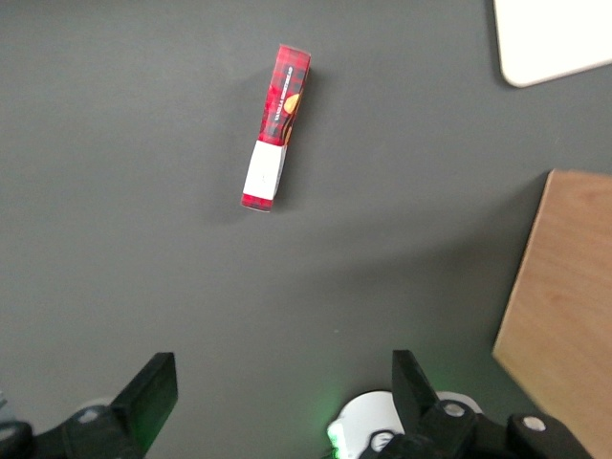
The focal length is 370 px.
Compute the distance from the fingertips to the red cookie box at (275, 127). Give it in centimeters. Answer in JSON.

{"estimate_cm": 36.7}

